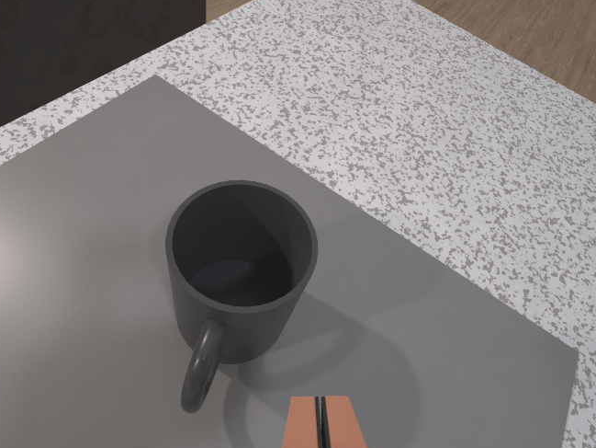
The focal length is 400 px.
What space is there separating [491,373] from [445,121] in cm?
26.4

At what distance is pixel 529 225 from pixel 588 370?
0.426 feet

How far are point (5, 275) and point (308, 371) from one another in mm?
203

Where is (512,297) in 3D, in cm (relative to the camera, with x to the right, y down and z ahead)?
(17.7, 6.0, 32.8)

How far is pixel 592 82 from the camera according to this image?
224.9cm

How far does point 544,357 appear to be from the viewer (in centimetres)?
30.2

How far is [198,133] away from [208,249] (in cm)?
13.3

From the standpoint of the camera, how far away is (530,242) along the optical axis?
1.196 feet

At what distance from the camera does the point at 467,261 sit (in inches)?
13.33

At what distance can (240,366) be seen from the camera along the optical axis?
256mm

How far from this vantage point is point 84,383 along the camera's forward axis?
234mm

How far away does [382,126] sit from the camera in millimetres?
409

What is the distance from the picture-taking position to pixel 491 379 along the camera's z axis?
11.20 inches

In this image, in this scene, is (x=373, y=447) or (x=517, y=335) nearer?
(x=373, y=447)

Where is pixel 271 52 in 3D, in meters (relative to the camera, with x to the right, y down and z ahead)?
(-0.029, -0.188, 0.437)

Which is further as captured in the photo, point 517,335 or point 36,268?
point 517,335

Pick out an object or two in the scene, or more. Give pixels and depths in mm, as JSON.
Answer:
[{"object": "mug", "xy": [235, 268], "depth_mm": 286}]
